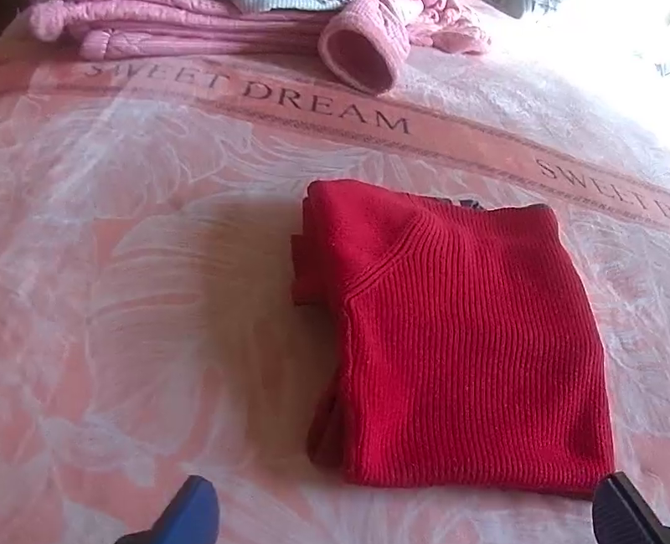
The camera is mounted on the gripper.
larger camera distance pixel x=113, y=185 or pixel x=255, y=73 - Pixel x=255, y=73
pixel x=257, y=197 depth value - 44.3 cm
pixel x=662, y=178 depth (from camera) - 71.9 cm
sensor-to-pixel x=445, y=135 distance - 60.3 cm
distance from pixel x=445, y=135 to pixel x=13, y=345 - 51.1 cm
dist pixel x=113, y=185 to pixel x=255, y=73 - 28.2 cm
